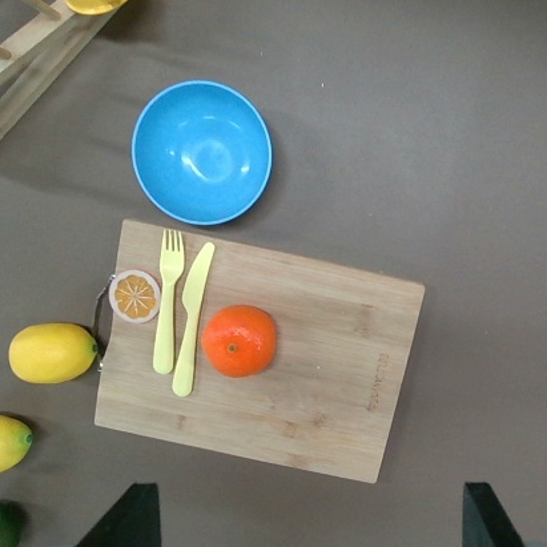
Operator: Which way should the gripper move sideways to line up with the plate at <200, 147>, left or right?
Robot: left
Operator: When the cutting board at <316, 413> is moved to the plate at <200, 147>, does it go right or left in the photo?
Robot: left
Operator: On screen, must the cutting board at <316, 413> move down or up to reach the plate at <200, 147>?
Robot: up
